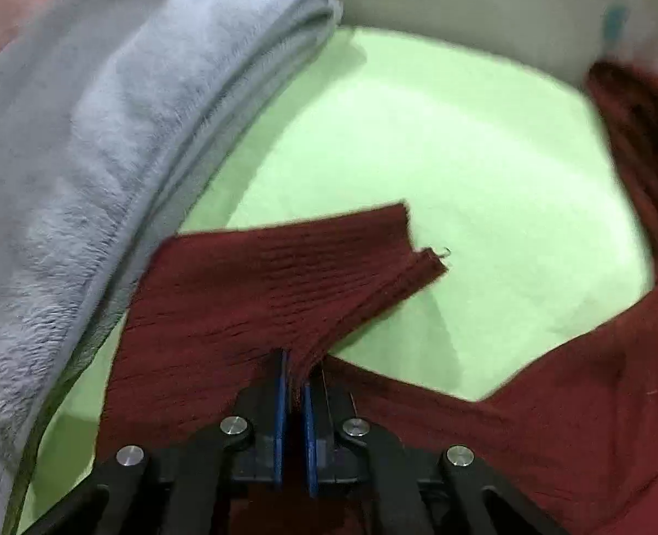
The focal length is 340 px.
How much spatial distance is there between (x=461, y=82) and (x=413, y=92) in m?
0.046

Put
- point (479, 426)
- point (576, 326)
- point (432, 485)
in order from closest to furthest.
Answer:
point (432, 485), point (479, 426), point (576, 326)

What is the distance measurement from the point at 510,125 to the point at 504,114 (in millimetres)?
11

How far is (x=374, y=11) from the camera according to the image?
226mm

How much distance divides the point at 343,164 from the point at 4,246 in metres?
0.176

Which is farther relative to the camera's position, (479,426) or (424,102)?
(424,102)

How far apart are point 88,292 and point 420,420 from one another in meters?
0.145

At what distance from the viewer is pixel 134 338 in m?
0.129

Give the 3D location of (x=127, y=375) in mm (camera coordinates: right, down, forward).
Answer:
(-85, 46, 120)

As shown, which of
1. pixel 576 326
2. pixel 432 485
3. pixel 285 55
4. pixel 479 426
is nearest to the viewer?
pixel 432 485

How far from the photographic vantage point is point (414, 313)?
14.5cm

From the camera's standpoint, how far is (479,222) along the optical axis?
0.163m

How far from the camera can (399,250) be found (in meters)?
0.151

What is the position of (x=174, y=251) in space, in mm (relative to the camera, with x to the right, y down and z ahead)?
(-70, -8, 144)

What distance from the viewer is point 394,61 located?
0.702 ft

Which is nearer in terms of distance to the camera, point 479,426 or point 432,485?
point 432,485

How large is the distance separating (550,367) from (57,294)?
221 mm

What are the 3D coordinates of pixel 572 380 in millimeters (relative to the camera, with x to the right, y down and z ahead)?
(122, 54, 128)

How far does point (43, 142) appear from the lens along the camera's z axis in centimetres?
12.3

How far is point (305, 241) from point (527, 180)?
14.1 cm

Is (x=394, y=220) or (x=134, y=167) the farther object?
(x=394, y=220)

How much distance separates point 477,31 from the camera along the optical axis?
0.703 feet

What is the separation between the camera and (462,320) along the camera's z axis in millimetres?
144
